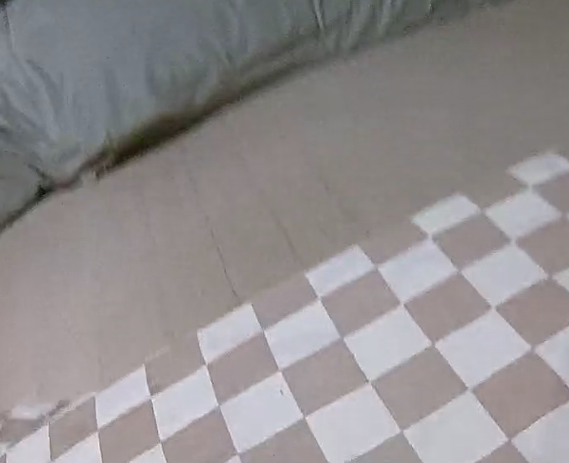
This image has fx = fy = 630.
**What is the distance between the camera and the spot at pixel 379,143? Use a full sentence.**
The camera sees the spot at pixel 379,143 at a depth of 27.0 inches.

**In this photo, does the spot at pixel 418,414 lie less than 30 inches from the point the shot was taken from?**
Yes.

**10 inches: is the spot at pixel 418,276 farther than that from the camera?**
Yes.

**Compute the depth of the spot at pixel 277,256 in camera coordinates. Use a full sentence.**
The z-distance from the camera to the spot at pixel 277,256 is 22.9 inches.

**What distance is the spot at pixel 478,389 from the camera at? Use a full sentence.**
Along the camera's viewing axis, the spot at pixel 478,389 is 11.7 inches out.

